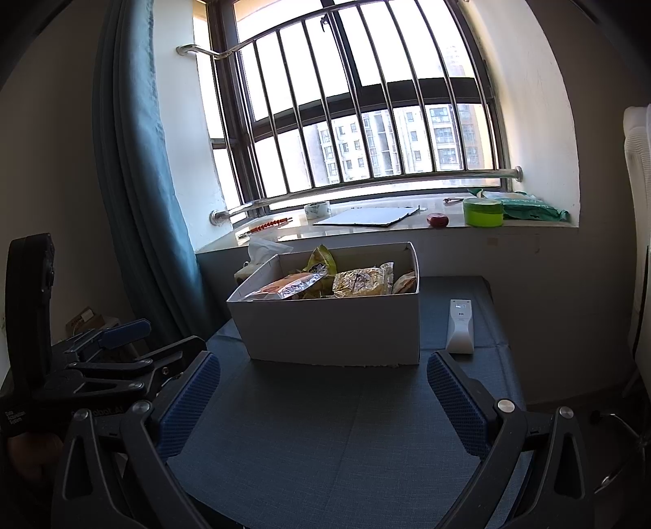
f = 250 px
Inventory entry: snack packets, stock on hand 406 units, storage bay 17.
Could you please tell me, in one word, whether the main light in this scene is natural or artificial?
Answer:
Natural
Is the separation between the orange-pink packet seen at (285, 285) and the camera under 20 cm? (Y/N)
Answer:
N
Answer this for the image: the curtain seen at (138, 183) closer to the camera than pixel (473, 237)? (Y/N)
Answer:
N
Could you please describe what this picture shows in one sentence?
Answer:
A two-fingered gripper faces an open box of packaged items on a blue surface, in front of a barred window with a blue curtain to its left.
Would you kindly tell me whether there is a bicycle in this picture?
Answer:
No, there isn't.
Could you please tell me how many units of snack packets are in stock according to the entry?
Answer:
406 units
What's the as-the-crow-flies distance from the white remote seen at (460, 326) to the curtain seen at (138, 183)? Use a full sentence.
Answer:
The 3D distance between the white remote seen at (460, 326) and the curtain seen at (138, 183) comes to 87.7 cm.
